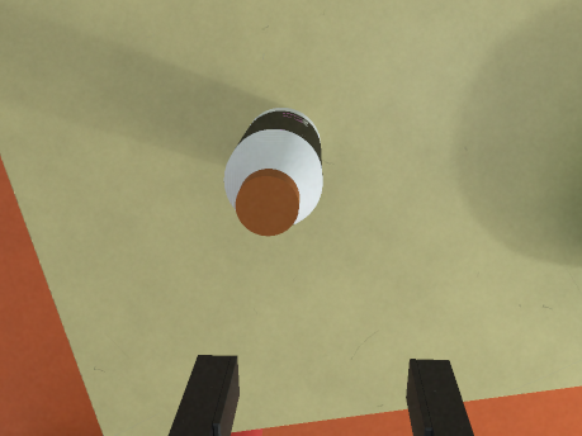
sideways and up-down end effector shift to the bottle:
2.4 cm to the left, 1.4 cm up.
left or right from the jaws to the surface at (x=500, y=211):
Right.
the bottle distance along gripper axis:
12.8 cm.
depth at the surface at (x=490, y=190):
38.2 cm.
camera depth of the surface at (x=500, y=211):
38.7 cm.
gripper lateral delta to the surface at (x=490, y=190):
11.9 cm to the right.
